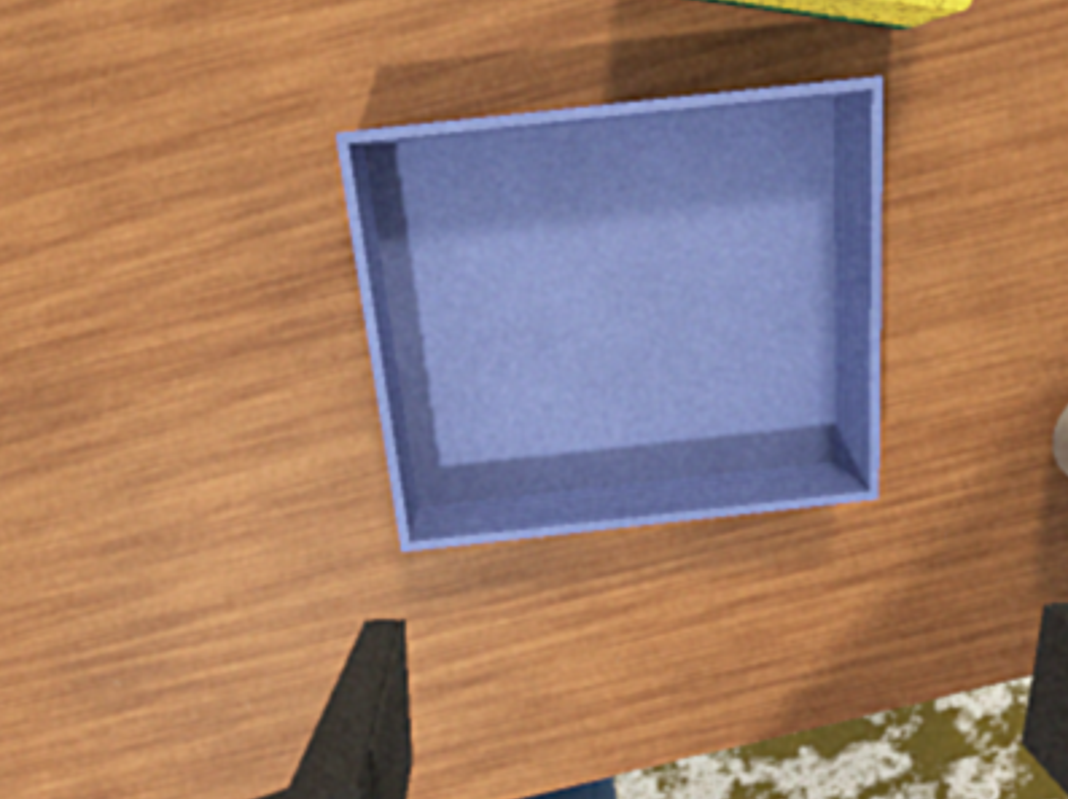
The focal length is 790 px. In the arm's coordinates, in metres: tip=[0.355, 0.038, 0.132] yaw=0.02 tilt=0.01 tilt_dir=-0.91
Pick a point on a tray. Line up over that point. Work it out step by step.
Tray: at (622, 310)
Where the gripper would land: (580, 348)
Gap right in the picture ≈ 0.014 m
Gap up in the picture ≈ 0.013 m
Picture right, in the arm's axes = (cos(yaw), sin(yaw)) = (cos(0.02), sin(0.02)) = (1.000, 0.020)
Picture up, in the arm's axes = (-sin(yaw), cos(yaw)) = (-0.020, 1.000)
Move = gap right × picture right + gap up × picture up = 0.014 × (1.000, 0.020) + 0.013 × (-0.020, 1.000) = (0.014, 0.013) m
Target = tip + move = (0.355, 0.038) + (0.014, 0.013) = (0.369, 0.051) m
Length of the move = √(0.014² + 0.013²) = 0.019 m
Lined up before moving (within 0.02 m)? 0.019 < 0.02, so yes
